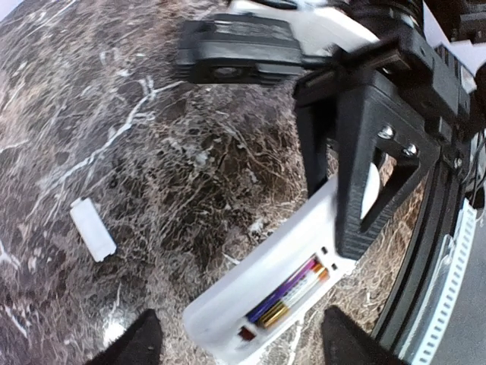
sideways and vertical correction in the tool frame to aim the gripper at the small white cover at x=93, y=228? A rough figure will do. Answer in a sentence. Go 134 mm left and 36 mm down.
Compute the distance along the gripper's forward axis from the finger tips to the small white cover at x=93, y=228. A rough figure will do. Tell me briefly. About 113 mm along the axis.
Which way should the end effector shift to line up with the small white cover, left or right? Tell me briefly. Easy: left.
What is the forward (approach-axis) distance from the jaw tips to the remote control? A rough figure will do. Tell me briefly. 18 mm ahead.
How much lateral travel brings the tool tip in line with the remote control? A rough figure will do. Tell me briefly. Roughly 4 mm right.
